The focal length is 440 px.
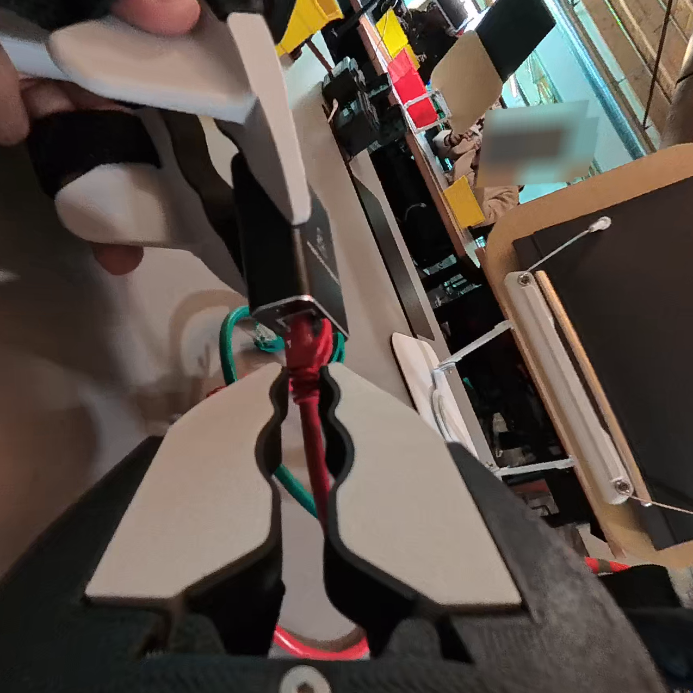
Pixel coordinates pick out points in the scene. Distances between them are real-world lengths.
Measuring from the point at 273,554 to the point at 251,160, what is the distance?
0.111 metres

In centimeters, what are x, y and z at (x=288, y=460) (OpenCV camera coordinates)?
(-3.5, 6.5, 23.8)

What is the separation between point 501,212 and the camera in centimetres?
258.8

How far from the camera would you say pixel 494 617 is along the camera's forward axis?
6.2cm

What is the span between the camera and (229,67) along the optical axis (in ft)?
0.416

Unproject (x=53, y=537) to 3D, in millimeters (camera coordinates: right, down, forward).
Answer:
(-49, 32, 65)

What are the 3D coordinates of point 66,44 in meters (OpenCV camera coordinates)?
(-0.066, -0.069, 0.104)

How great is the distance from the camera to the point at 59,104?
0.148 m

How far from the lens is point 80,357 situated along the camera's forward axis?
0.509ft

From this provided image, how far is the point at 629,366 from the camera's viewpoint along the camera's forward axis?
1.312 feet

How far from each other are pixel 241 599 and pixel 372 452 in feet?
0.128

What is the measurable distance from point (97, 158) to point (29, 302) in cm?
5.6

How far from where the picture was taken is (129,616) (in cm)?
5.5

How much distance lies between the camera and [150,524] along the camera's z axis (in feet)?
0.227

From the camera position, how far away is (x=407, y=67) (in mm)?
2202
